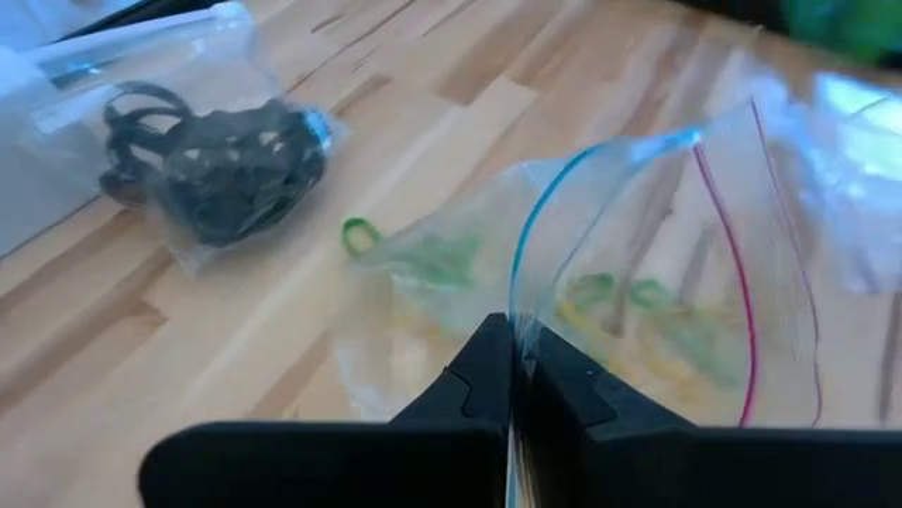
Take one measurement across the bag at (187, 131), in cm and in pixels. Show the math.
Actual span ≈ 15.4 cm
Opposite edges: (107, 31), (265, 230)
Span in the image = √((265 - 107)² + (230 - 31)²) = 254 px
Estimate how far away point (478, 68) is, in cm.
39.1
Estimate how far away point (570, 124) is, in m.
0.357
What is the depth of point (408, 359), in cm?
24.5
